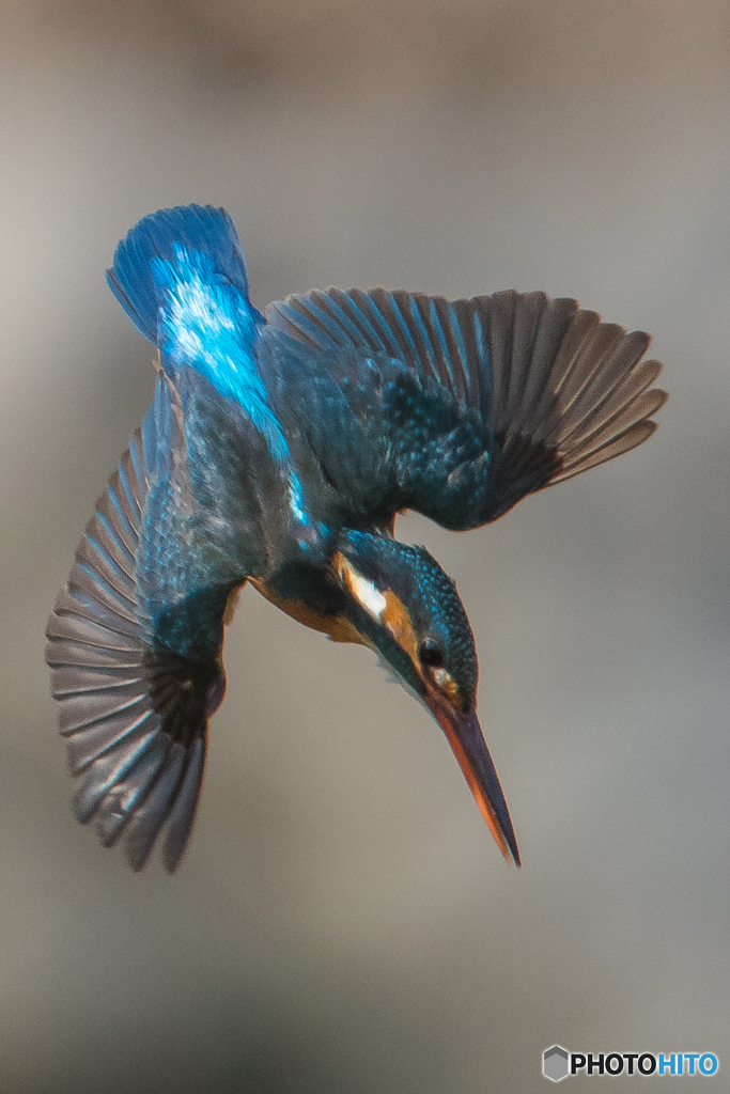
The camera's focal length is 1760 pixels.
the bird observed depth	320 mm
